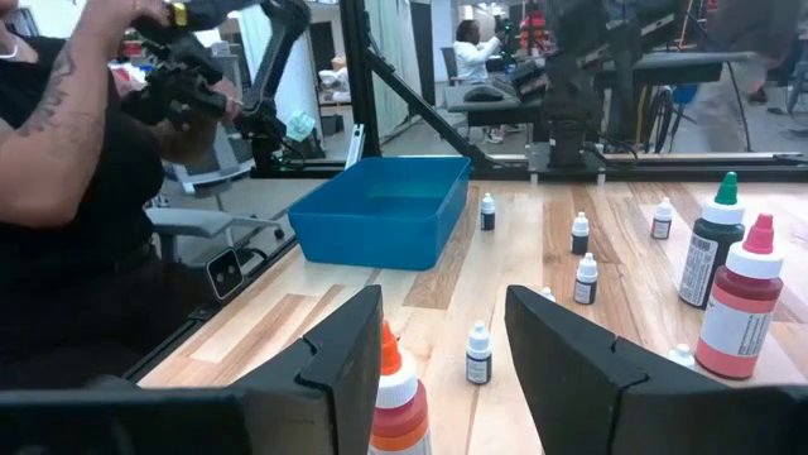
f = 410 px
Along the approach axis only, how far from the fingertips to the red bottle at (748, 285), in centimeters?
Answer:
Roughly 13.9 centimeters.
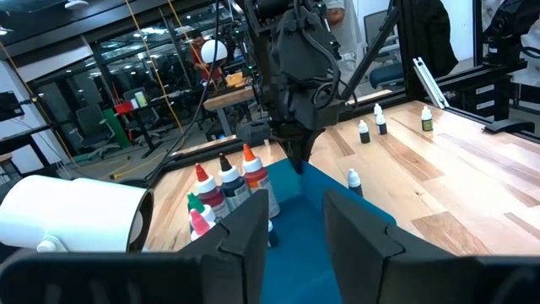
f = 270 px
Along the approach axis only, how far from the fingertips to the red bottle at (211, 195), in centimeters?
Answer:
Roughly 23.3 centimeters.
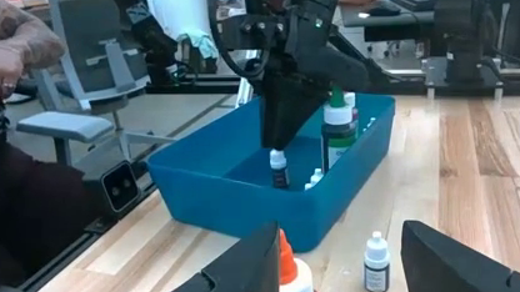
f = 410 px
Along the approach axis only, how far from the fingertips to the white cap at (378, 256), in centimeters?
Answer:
Roughly 15.8 centimeters.
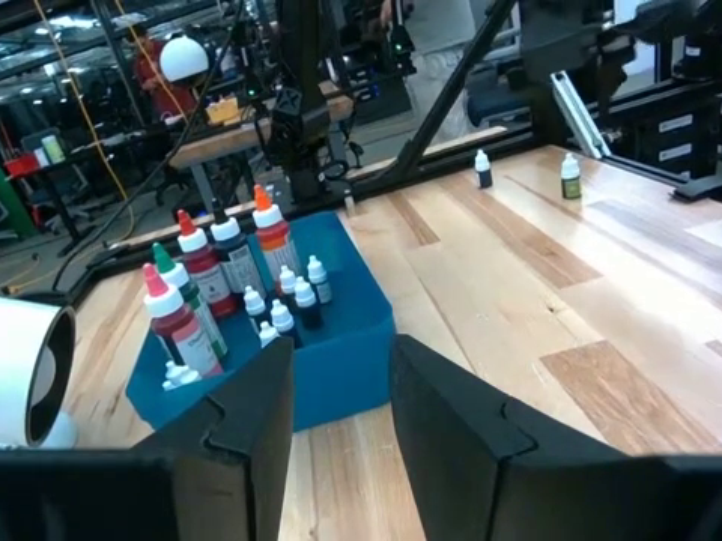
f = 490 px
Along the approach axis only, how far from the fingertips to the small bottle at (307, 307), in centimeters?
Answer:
Roughly 31.0 centimeters.
